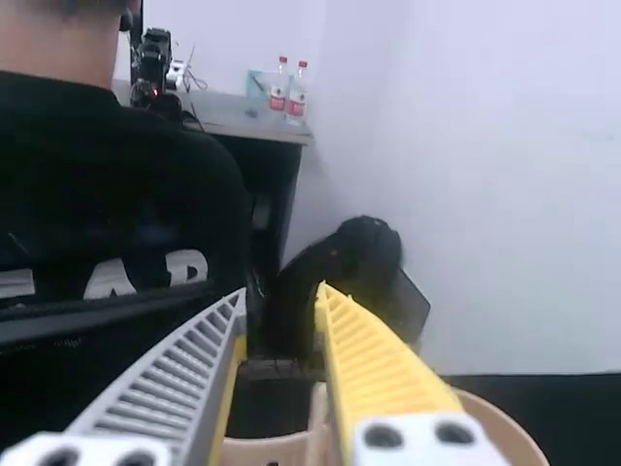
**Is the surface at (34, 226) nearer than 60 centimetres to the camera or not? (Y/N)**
Y.

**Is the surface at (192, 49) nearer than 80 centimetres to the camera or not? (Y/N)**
N.

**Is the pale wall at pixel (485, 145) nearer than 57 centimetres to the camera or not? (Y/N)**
N.

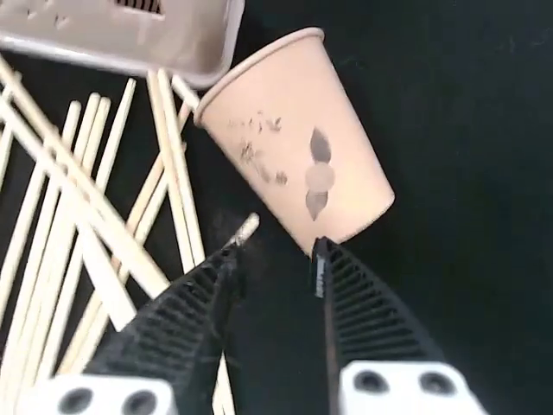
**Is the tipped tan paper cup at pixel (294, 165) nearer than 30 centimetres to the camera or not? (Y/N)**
Y.

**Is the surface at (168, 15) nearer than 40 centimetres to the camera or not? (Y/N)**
Y.

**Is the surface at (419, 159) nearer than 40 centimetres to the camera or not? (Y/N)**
Y.

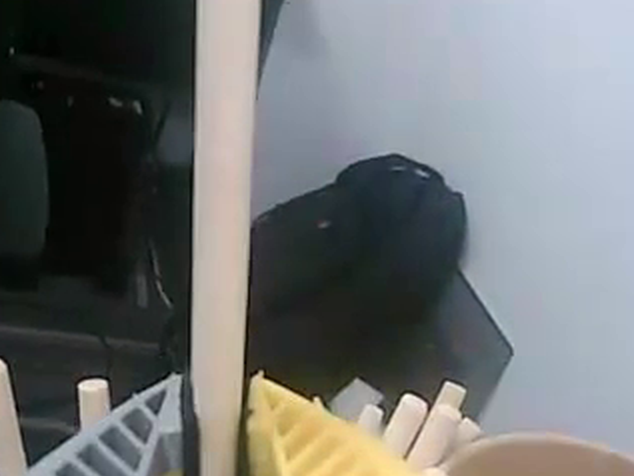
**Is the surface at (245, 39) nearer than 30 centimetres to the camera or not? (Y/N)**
Y.

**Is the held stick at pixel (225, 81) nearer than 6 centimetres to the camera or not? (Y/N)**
N.

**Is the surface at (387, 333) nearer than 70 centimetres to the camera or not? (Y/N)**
N.

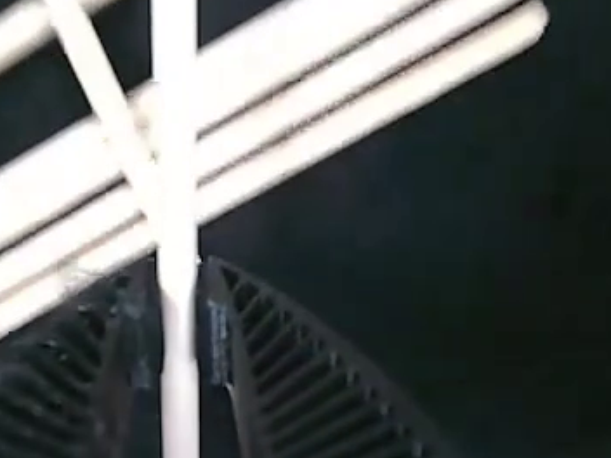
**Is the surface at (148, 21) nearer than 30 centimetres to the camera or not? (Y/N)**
Y.

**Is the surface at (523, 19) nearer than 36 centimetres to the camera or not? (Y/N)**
Y.

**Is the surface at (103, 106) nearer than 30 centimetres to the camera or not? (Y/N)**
Y.

